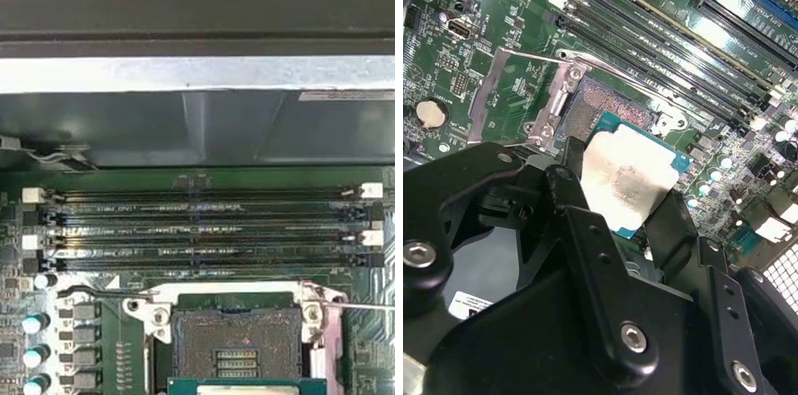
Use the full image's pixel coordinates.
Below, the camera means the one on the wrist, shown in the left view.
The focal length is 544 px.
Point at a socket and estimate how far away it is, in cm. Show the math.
Location: (230, 340)
Opposite edges: (172, 343), (298, 341)
Span in the image = √((298 - 172)² + (343 - 341)²) = 126 px
Real span ≈ 5.8 cm
Depth = focal length · real span / span in the image = 544 · 5.8 / 126 = 25.0 cm
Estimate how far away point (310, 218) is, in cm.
25.0
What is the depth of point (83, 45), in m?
0.103
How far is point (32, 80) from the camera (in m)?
0.103
